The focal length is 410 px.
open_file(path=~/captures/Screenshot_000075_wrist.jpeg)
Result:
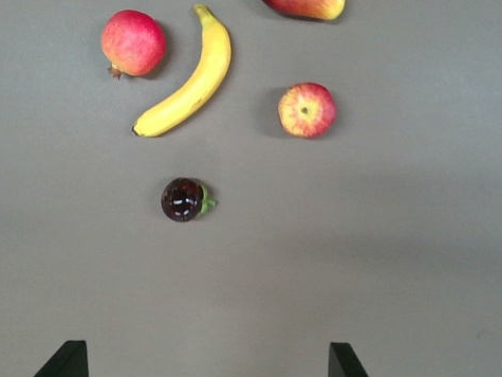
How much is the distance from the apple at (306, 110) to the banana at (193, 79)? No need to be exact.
Around 153 mm, point to point.
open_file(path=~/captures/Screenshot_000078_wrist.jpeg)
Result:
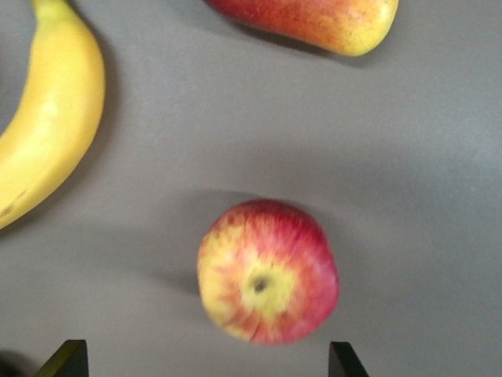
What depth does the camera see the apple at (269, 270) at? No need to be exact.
Looks like 190 mm.
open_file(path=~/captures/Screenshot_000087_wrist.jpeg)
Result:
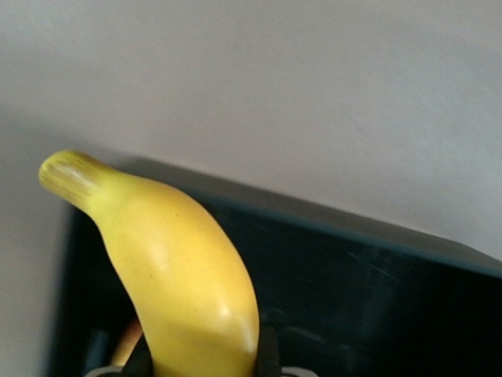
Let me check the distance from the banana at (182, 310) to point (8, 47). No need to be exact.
Roughly 274 mm in a straight line.
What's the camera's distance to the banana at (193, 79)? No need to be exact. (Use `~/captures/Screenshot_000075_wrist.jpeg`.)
It's 539 mm away.
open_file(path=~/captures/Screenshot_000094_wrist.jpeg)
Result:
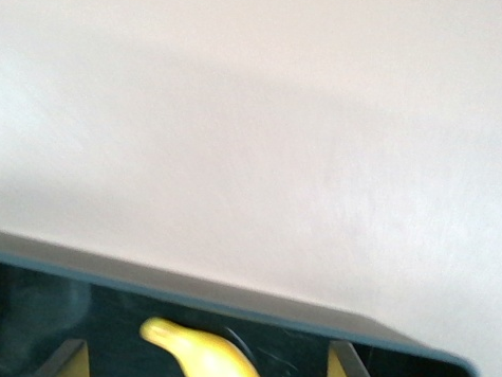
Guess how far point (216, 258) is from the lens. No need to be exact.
283 mm.
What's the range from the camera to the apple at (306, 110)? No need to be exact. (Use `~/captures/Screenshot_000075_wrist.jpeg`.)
I'd estimate 512 mm.
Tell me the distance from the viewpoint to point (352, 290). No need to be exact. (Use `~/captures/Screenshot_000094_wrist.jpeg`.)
It's about 289 mm away.
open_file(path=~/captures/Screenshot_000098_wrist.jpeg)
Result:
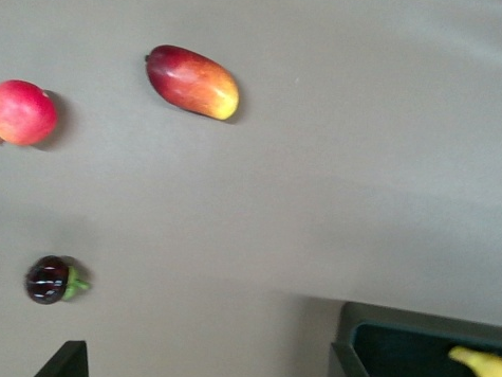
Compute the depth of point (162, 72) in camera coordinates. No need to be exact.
Around 478 mm.
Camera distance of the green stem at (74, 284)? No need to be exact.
About 515 mm from the camera.
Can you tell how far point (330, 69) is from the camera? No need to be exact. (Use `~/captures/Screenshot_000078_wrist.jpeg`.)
The camera is 236 mm from point (330, 69).
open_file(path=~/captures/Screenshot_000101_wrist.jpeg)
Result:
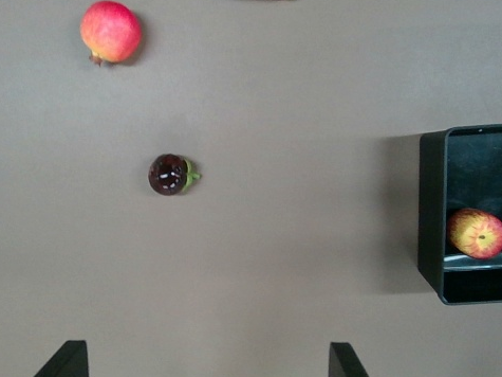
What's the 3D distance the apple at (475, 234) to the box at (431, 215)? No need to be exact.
About 64 mm apart.
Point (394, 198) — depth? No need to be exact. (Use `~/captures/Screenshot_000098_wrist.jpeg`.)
Around 524 mm.
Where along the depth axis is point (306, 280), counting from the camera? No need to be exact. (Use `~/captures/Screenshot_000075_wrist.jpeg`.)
614 mm or so.
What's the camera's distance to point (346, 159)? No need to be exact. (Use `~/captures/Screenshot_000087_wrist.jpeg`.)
Point (346, 159) sits about 331 mm away.
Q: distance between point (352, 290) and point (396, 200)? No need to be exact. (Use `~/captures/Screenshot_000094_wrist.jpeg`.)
~71 mm
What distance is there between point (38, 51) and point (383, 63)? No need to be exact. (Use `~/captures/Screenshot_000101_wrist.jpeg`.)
The distance is about 517 mm.
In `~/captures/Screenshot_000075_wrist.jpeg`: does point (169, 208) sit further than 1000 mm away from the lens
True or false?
false
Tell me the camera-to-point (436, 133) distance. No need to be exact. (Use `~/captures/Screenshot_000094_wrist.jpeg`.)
Looks like 298 mm.
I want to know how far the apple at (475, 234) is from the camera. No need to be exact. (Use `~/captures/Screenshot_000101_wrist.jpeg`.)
Its depth is about 580 mm.
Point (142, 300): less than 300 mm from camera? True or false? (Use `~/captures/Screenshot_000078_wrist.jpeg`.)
true
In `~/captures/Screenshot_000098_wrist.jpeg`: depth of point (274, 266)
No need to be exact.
532 mm.
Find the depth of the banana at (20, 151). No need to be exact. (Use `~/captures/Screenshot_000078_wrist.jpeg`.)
Its depth is about 205 mm.
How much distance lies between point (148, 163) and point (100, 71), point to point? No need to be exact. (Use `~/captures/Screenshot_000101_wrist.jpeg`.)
Approximately 154 mm.
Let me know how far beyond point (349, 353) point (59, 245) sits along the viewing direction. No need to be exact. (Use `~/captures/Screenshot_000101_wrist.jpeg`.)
I'd say 519 mm.
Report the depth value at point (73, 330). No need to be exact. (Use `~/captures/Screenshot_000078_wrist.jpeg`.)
Its depth is about 257 mm.
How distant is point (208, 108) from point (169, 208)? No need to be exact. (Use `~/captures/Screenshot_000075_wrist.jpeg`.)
Around 150 mm.
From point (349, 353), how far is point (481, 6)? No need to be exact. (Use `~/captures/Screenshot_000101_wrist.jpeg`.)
I'd say 634 mm.
